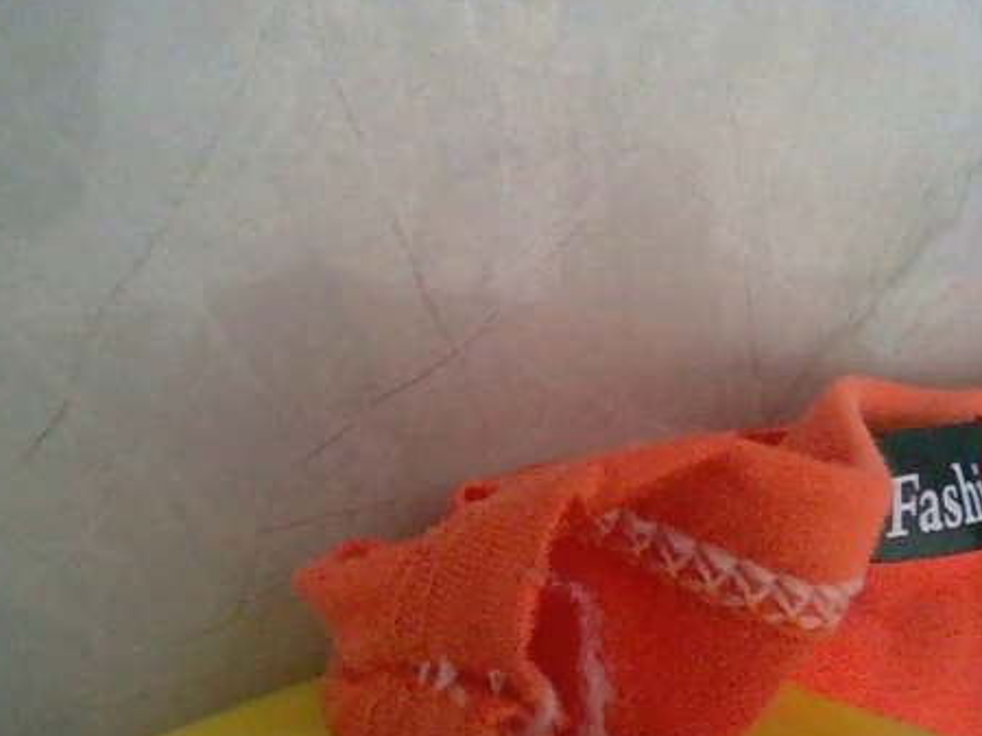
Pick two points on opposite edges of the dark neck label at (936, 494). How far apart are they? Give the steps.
True span ≈ 1.7 cm
Edge pixels: (936, 426), (936, 555)
Span in pixels = 555 - 426 = 129 px
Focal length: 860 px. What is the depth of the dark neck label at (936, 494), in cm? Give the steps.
Depth = focal length · true span / span in pixels = 860 · 1.7 / 129 = 11.3 cm
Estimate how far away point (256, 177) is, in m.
0.067
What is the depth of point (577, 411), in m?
0.093
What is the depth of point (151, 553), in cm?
7.0
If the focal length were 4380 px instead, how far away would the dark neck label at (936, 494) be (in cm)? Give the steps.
Depth = focal length · true span / span in pixels = 4380 · 1.7 / 129 = 57.7 cm
